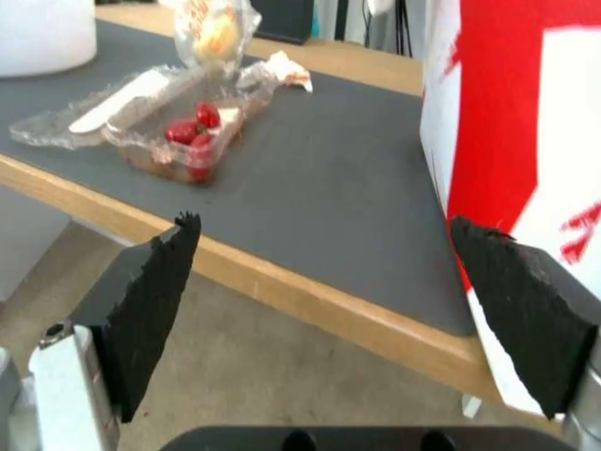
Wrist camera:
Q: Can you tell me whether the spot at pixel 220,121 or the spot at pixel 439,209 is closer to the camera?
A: spot at pixel 439,209
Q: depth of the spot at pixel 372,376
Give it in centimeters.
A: 103.7
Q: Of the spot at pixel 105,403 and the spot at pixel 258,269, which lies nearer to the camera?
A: spot at pixel 105,403
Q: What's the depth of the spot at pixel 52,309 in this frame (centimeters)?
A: 108.2
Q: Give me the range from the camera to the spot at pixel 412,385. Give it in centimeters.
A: 103.2
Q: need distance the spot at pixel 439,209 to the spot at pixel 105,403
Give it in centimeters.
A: 27.9
